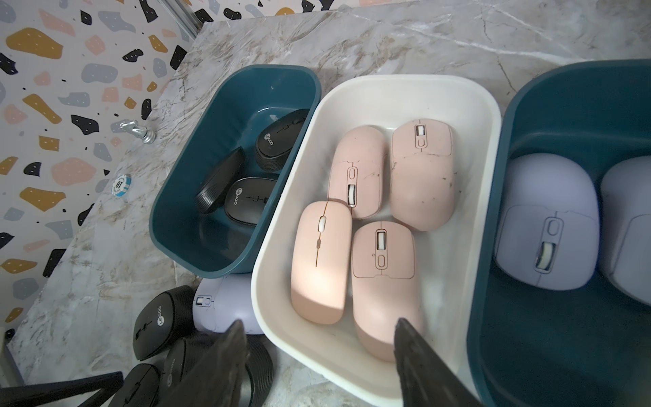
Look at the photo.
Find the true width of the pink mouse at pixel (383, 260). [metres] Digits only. 0.055
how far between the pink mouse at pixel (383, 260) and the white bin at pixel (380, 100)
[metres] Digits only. 0.157
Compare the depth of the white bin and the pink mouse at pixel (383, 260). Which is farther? white bin
